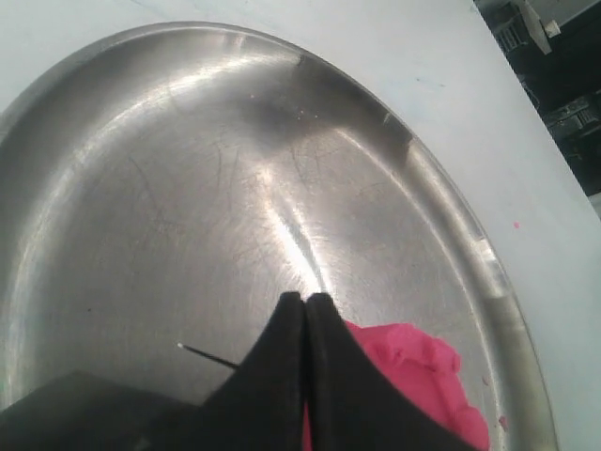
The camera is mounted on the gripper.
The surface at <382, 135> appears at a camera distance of ten inches.
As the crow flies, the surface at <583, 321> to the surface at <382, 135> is nine inches.
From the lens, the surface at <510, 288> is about ten inches away.
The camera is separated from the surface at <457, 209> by ten inches.
